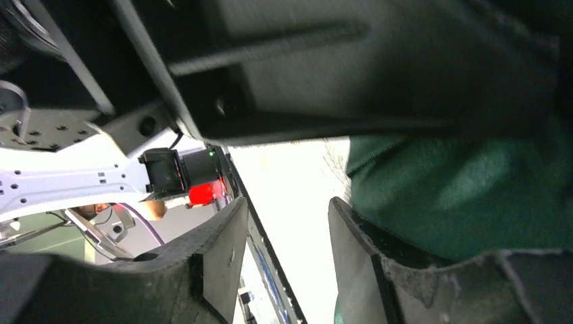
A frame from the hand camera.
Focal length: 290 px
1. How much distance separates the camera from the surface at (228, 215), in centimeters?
Roughly 11.1 cm
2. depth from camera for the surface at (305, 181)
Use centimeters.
Roughly 19.4 cm
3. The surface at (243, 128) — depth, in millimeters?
Roughly 81 mm
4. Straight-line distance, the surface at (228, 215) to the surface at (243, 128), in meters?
Roughly 0.043 m
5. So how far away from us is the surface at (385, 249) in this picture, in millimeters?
Roughly 79 mm
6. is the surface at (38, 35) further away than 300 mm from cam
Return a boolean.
False
